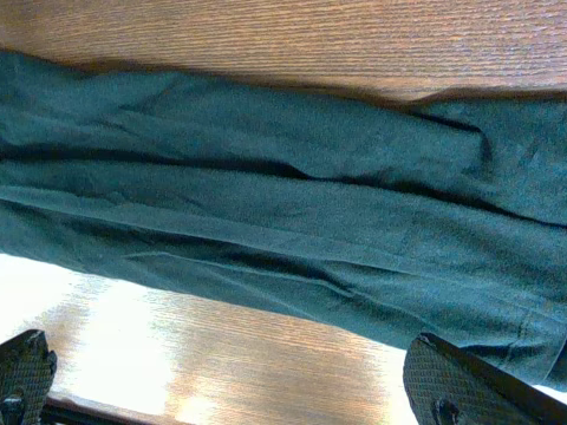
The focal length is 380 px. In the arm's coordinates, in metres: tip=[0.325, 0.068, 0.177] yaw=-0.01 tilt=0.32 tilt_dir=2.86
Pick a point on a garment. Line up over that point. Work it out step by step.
Garment: pixel (266, 202)
Going straight down, the gripper lands at: (311, 175)
Error right in the picture ≈ -0.029 m
Error up in the picture ≈ -0.020 m
Picture right, in the arm's axes = (cos(yaw), sin(yaw)) = (cos(-0.01), sin(-0.01)) = (1.000, -0.010)
Picture up, in the arm's axes = (-sin(yaw), cos(yaw)) = (0.010, 1.000)
Move = error right · picture right + error up · picture up = -0.029 · (1.000, -0.010) + (-0.020) · (0.010, 1.000) = (-0.029, -0.020) m
Target = tip + move = (0.325, 0.068) + (-0.029, -0.020) = (0.296, 0.048) m
Distance to move = √((-0.029)² + (-0.020)²) = 0.035 m
Lined up to begin with (within 0.02 m)? 0.035 ≥ 0.02, so no
